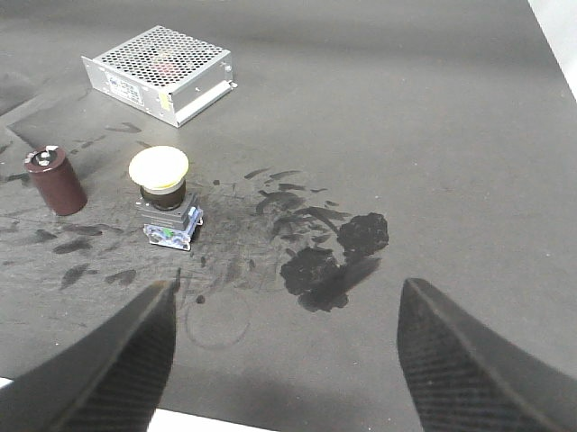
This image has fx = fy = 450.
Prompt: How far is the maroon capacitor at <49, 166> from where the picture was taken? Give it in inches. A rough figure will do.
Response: 13 in

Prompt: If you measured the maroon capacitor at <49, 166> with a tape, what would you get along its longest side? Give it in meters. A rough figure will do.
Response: 0.06 m

